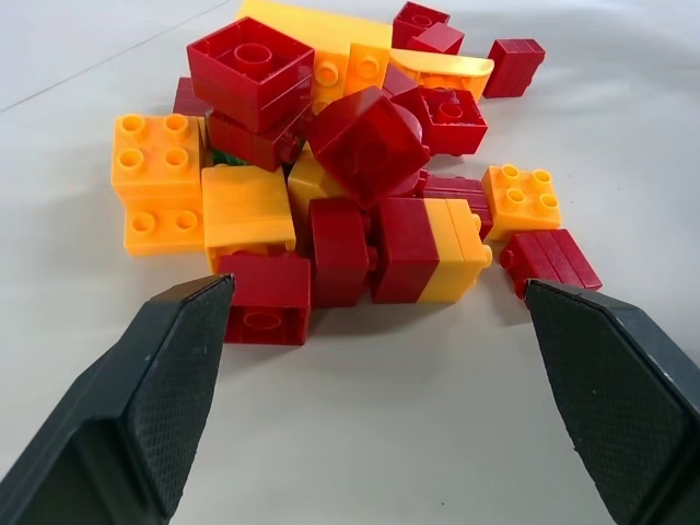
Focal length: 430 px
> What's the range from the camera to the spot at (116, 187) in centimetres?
14.9 centimetres
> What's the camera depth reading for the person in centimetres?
no person in this image
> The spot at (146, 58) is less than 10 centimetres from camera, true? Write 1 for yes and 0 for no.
0
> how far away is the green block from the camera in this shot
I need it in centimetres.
17.0 centimetres
